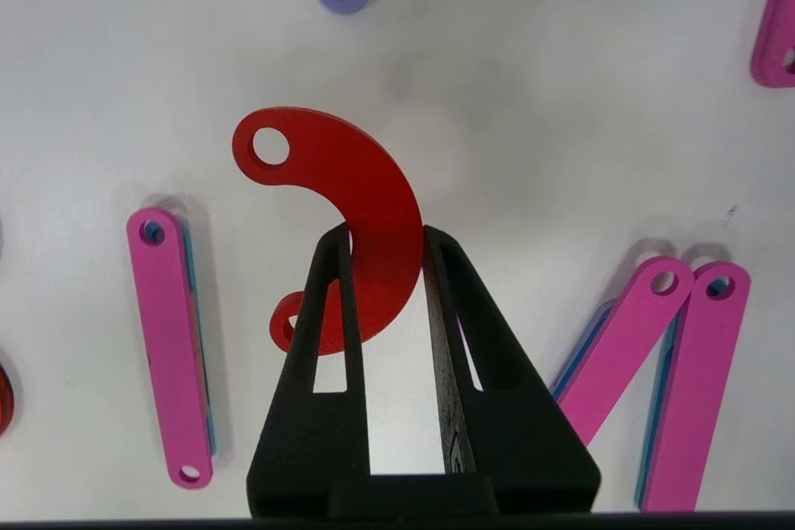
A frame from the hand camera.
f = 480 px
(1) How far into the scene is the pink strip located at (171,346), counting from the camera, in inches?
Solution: 7.5 in
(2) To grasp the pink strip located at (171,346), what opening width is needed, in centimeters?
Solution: 2.3 cm
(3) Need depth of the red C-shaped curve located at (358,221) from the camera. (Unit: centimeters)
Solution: 12.3 cm
